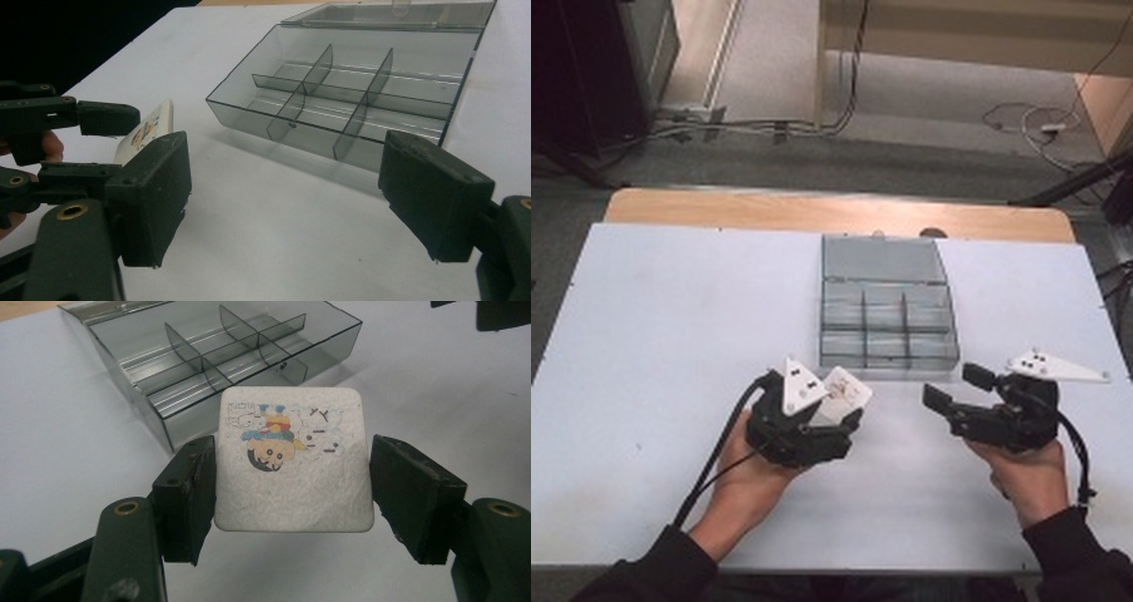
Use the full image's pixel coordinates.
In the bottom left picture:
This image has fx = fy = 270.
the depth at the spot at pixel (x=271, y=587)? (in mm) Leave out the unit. 144
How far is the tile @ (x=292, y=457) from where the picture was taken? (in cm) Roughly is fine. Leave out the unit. 9
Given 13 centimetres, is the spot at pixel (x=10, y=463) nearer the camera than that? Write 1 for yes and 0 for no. 0
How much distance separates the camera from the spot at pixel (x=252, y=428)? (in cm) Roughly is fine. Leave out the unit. 9
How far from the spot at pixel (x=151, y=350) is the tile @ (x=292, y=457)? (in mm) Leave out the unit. 211
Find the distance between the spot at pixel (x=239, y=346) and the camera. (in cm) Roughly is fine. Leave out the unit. 24
